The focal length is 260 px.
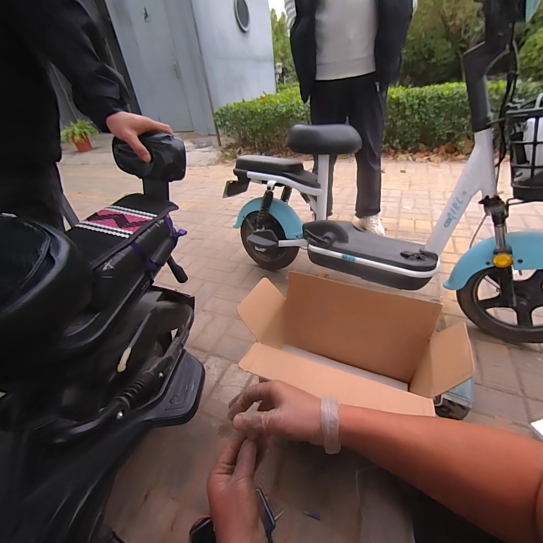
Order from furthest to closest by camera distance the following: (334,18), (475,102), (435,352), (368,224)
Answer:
1. (368,224)
2. (334,18)
3. (475,102)
4. (435,352)

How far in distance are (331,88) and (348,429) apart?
1.409 metres

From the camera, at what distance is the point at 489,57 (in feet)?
2.264

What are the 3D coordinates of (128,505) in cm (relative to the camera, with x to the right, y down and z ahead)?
(-35.4, 57.9, 65.6)

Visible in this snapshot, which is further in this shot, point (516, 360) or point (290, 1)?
point (290, 1)

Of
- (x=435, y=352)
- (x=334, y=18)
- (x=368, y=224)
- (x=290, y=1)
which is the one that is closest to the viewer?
(x=435, y=352)

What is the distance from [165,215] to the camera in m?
0.624

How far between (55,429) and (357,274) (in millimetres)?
1025

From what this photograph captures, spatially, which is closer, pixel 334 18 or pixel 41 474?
pixel 41 474

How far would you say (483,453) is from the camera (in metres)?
0.264

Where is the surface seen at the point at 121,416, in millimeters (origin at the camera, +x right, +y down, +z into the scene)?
(-288, 279, 507)

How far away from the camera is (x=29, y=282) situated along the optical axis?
28.9cm

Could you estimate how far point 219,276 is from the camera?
1438 mm

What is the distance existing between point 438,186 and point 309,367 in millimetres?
2258

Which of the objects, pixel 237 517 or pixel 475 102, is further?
pixel 475 102

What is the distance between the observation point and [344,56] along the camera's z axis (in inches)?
43.54

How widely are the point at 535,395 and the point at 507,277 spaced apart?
34.9cm

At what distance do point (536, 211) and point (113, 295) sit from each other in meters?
2.338

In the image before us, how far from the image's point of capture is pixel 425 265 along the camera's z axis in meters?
0.946

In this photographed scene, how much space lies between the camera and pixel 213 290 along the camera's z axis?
52.73 inches

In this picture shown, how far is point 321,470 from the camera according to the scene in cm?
67.1

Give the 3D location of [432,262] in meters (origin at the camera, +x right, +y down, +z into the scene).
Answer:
(0.579, -0.033, 0.949)

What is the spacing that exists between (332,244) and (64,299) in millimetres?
887
